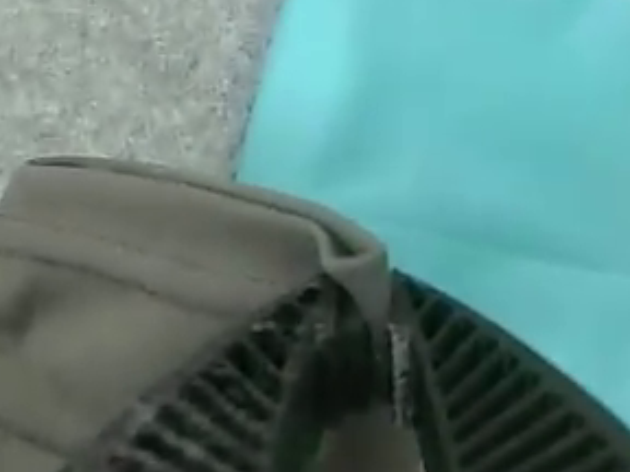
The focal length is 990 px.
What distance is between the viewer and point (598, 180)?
0.926ft

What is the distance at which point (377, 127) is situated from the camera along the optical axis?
0.880 feet

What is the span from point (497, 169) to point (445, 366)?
0.541ft

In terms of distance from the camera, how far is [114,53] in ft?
0.913

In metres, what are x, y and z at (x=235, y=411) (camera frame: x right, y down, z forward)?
(-0.008, 0.019, 0.108)

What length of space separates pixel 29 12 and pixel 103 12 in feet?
0.062

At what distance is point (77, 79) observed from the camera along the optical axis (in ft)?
0.904

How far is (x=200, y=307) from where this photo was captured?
0.527 feet

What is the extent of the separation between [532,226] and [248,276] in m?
0.139

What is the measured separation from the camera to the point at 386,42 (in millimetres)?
273

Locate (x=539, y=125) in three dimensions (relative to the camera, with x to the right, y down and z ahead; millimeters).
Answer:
(65, -32, 281)

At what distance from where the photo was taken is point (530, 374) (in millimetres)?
113

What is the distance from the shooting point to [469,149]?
0.899 feet

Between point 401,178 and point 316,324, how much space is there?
0.482 ft

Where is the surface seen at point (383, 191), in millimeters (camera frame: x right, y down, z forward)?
(18, -12, 267)

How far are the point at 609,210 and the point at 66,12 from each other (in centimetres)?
16.2

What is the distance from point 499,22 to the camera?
0.924 feet
